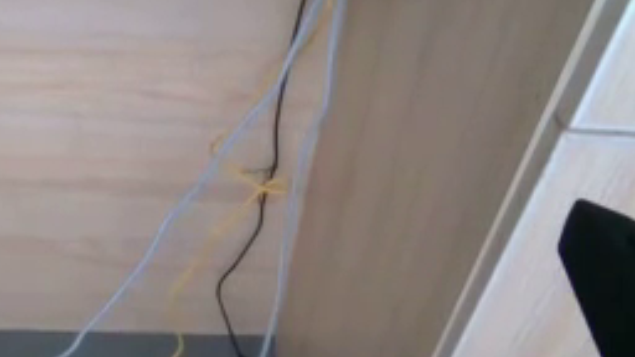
Camera-to-point at (x=38, y=256) range in mm? Just the number. Answer: 1047
At what distance from the camera does the point at (x=489, y=3) appear in mm? Just the number. Answer: 523
What depth does the camera see the point at (x=26, y=112) at in mm? Just the number. Answer: 906
How far does the camera sit from the point at (x=222, y=268) in mm? Just the number. Answer: 1082
